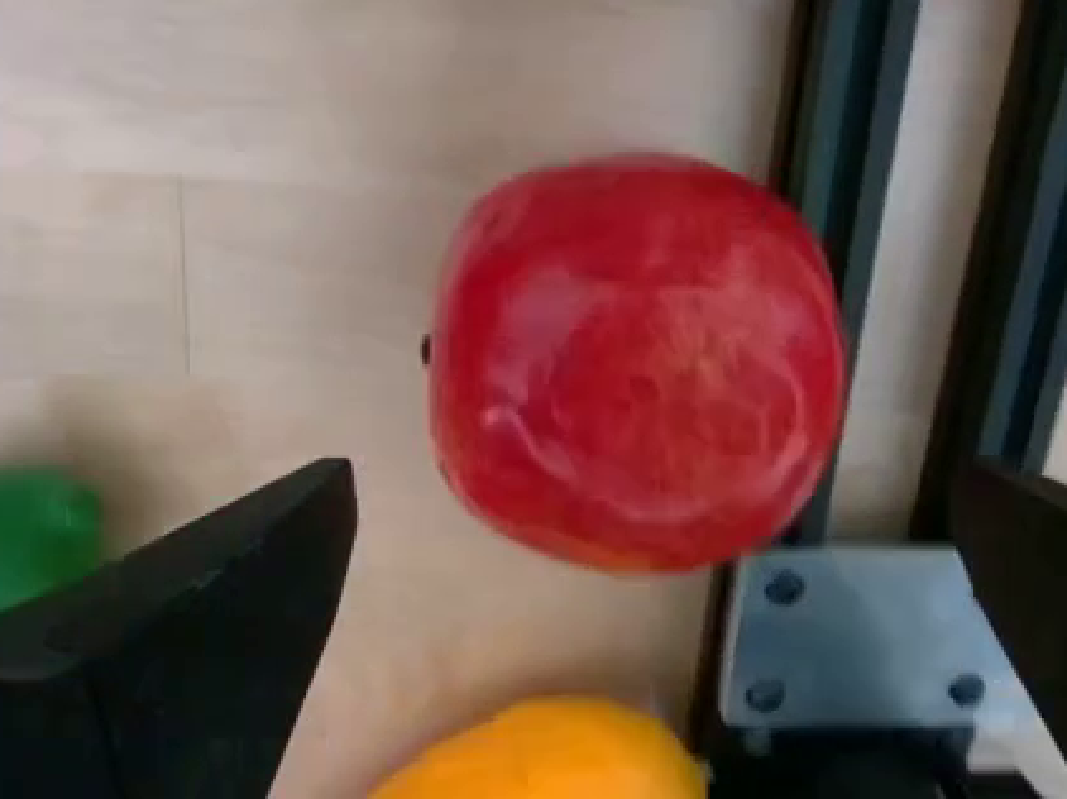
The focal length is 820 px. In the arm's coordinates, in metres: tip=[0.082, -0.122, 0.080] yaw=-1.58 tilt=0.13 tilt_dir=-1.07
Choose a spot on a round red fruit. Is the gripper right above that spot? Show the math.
Round red fruit: at (638, 365)
Going straight down, the gripper lands at: (630, 443)
Error right in the picture ~ 0.001 m
Error up in the picture ~ 0.012 m
Picture right, in the arm's axes = (cos(yaw), sin(yaw)) = (cos(-1.58), sin(-1.58)) = (-0.009, -1.000)
Picture up, in the arm's axes = (-sin(yaw), cos(yaw)) = (1.000, -0.009)
Move = error right * picture right + error up * picture up = 0.001 * (-0.009, -1.000) + 0.012 * (1.000, -0.009) = (0.012, -0.001) m
Goal = tip + move = (0.082, -0.122) + (0.012, -0.001) = (0.094, -0.123) m
Length of the move = sqrt(0.012**2 + (-0.001)**2) = 0.012 m
Lined up (within 0.02 m)? 0.012 < 0.02, so yes
